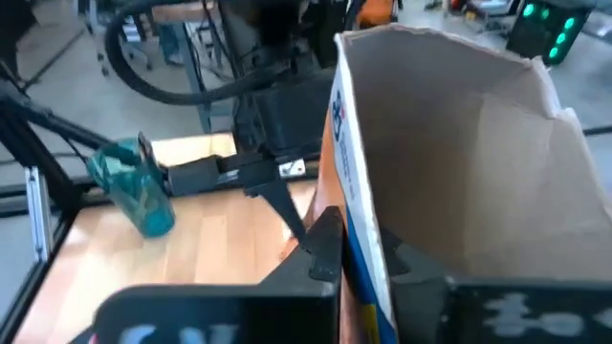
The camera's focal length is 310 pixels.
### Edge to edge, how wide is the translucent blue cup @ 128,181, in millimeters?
78 mm.

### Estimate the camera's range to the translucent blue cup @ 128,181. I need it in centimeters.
44.4 cm.

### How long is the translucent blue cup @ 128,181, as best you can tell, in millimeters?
168 mm.

